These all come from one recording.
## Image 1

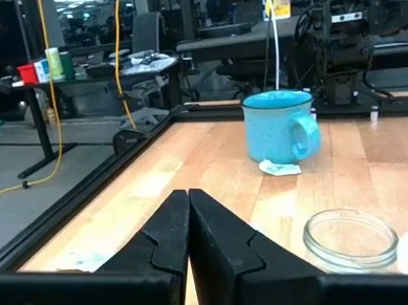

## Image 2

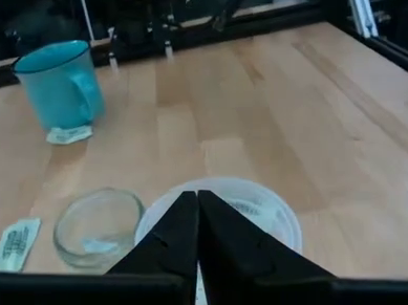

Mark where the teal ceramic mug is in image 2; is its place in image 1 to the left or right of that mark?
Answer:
right
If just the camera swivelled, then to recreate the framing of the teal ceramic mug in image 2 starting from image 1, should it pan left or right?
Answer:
right
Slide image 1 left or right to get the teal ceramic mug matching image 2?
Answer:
left
